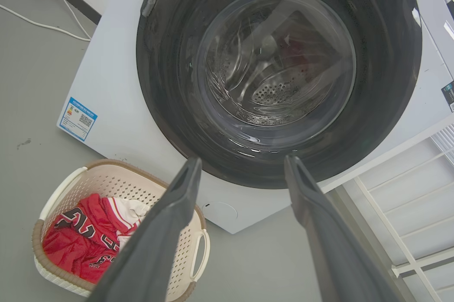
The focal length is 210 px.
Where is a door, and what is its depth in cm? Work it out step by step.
Location: (166, 86)
Endpoints: (143, 94), (411, 94)
Apparent size = 411 - 143 = 268 px
Real size: about 49.5 cm
Depth = focal length * real size / apparent size = 210 * 49.5 / 268 = 38.8 cm
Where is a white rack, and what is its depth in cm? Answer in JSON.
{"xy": [449, 181], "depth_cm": 149.9}
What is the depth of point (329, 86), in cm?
42.7
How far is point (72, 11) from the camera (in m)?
0.87
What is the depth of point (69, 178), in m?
0.36
